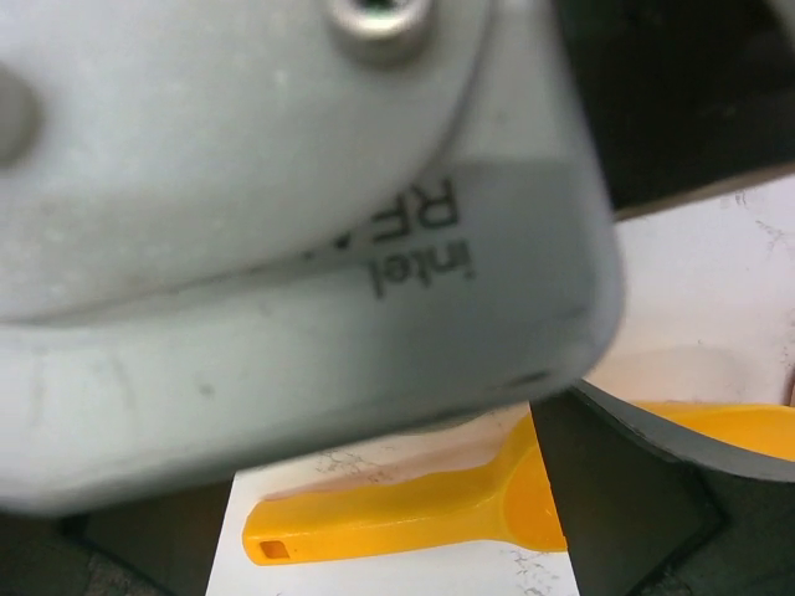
(1) Which side of the fingers is the yellow scoop @ 501,499 on, and how far over (mm)? Digits only. Positive means left.
Solution: -42
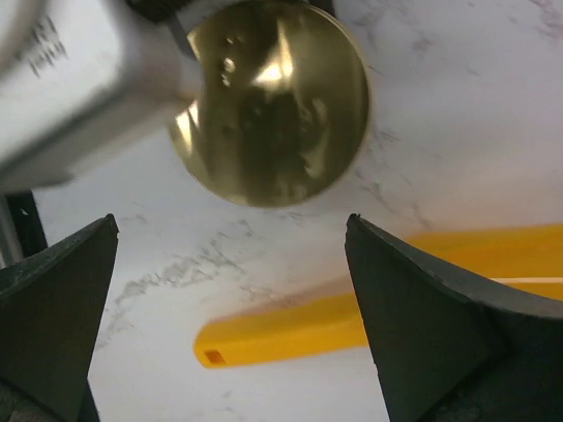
(2) Which side of the fingers is the yellow scoop @ 525,259 on, and how far over (mm)? Digits only. Use signs: + is left.
Solution: -128
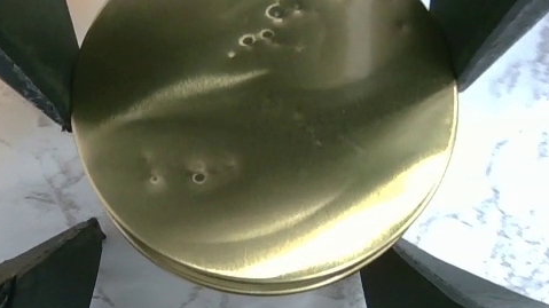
(3) Which side of the fingers is the round gold lid @ 264,96 on, and how far over (mm)? Digits only. Positive means left.
Solution: -8
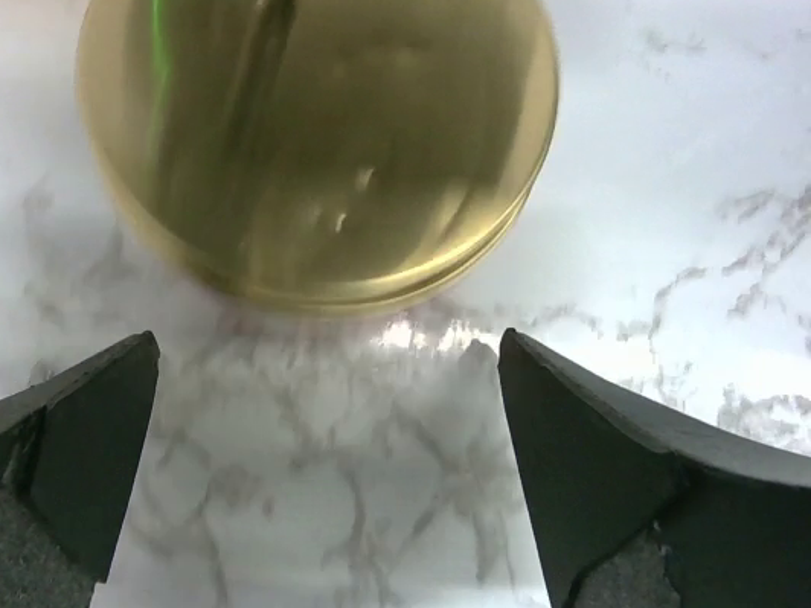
(4) Which side of the fingers is the round gold-topped tin @ 389,159 on, and how far over (mm)? Digits only. Use signs: + is left.
Solution: -11
